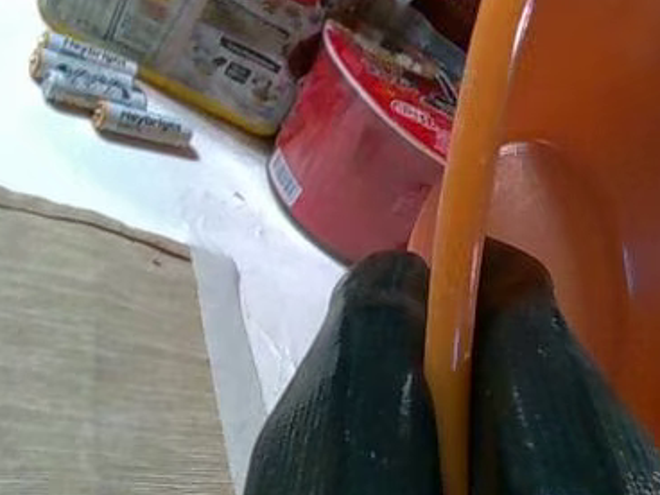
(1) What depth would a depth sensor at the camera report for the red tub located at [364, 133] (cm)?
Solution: ~34.1 cm
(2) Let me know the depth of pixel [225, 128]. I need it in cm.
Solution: ~41.3 cm
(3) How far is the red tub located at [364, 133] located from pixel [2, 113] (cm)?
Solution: ~16.0 cm
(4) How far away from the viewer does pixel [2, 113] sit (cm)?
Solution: ~32.0 cm
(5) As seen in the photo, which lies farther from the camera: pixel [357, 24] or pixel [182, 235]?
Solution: Pixel [357, 24]
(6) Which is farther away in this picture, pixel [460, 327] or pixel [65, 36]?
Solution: Pixel [65, 36]
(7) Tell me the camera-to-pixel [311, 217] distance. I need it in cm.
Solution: ~38.0 cm
